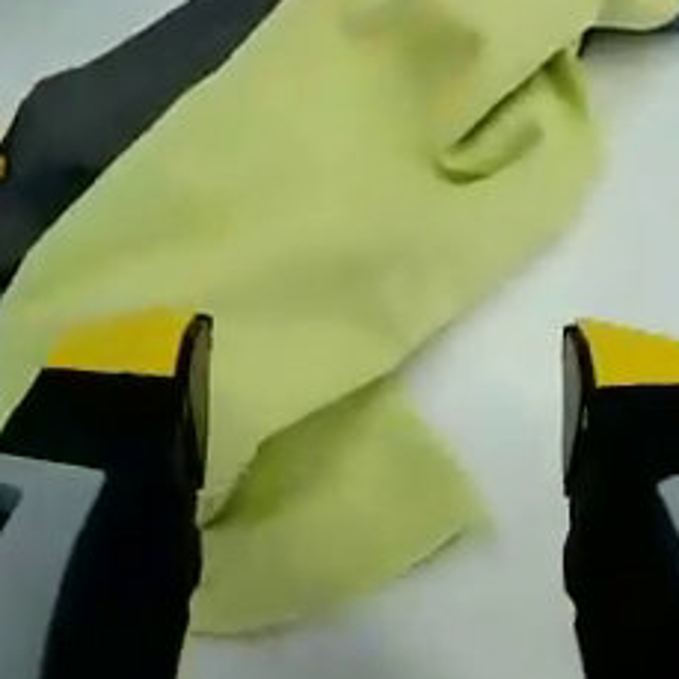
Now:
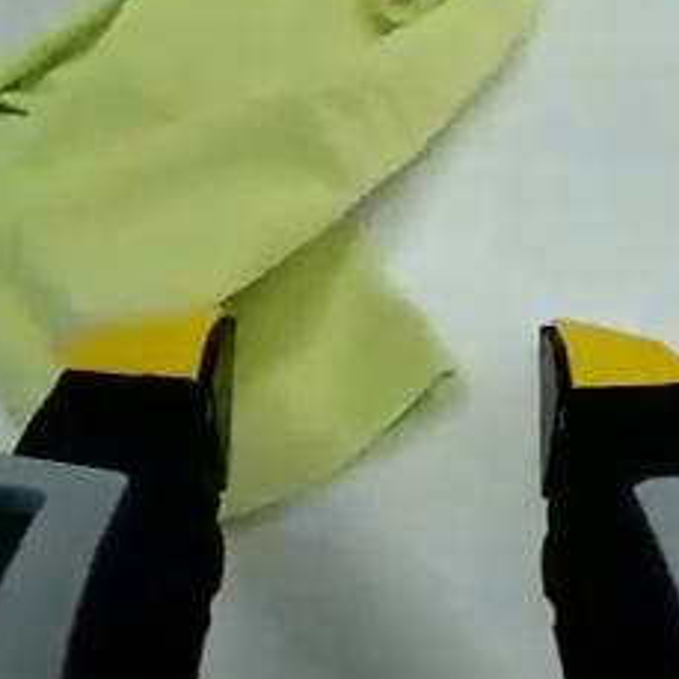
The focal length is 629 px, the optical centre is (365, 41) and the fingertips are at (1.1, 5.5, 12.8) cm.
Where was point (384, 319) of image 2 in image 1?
[419, 462]
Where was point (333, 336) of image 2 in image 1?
[368, 475]
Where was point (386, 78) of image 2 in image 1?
[441, 222]
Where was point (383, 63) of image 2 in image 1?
[440, 205]
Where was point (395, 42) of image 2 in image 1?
[452, 187]
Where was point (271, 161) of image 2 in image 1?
[313, 299]
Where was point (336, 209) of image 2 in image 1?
[381, 362]
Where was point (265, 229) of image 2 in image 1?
[305, 373]
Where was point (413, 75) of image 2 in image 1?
[469, 222]
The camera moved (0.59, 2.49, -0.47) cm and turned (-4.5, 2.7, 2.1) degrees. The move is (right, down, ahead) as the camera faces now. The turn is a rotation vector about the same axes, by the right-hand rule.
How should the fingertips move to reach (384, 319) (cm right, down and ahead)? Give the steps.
Same point in image 1: (419, 462)
Lens distortion: too large to triangulate
Depth ≈ 14.2 cm
Right of the camera ≈ 0.5 cm
Down from the camera ≈ 6.7 cm
Offset = (right, down, depth) - fingertips = (0.5, 6.7, 14.2) - (1.1, 5.5, 12.8) = (-0.6, 1.2, 1.4) cm
Between the fingers? maybe
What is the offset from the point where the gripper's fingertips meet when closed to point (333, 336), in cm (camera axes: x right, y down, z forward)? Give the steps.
Same point in image 1: (368, 475)
Lens distortion: too large to triangulate
Depth ≈ 14.2 cm
Right of the camera ≈ -0.8 cm
Down from the camera ≈ 7.2 cm
Offset = (right, down, depth) - fingertips = (-0.8, 7.2, 14.2) - (1.1, 5.5, 12.8) = (-1.9, 1.7, 1.4) cm
Between the fingers? maybe
